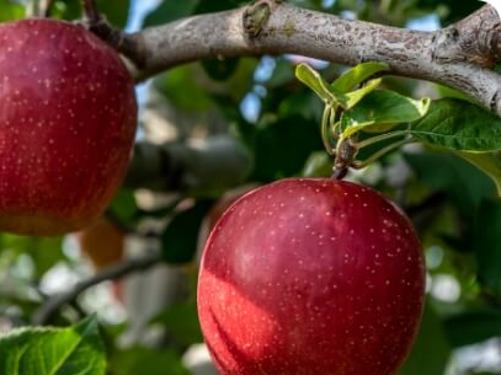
Input: Which is the closer of the two, the small branch seen at (90, 283) or the ripe red apple seen at (312, 294)?
Output: Pretty sure it's the ripe red apple.
